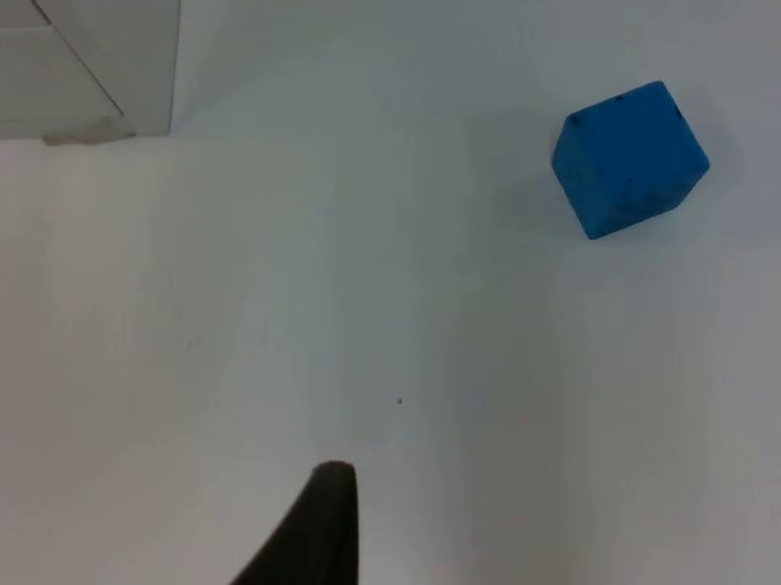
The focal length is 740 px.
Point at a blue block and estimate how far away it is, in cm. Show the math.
Position in the image: (632, 157)
Endpoints: (564, 190), (689, 127)
Span in the image = √((689 − 564)² + (190 − 127)²) = 140 px
True span ≈ 6.7 cm
Distance from the camera = focal length × true span / span in the image = 740 × 6.7 / 140 = 35.4 cm
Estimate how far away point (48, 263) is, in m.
0.405
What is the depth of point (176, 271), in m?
0.399
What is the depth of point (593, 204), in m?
0.363
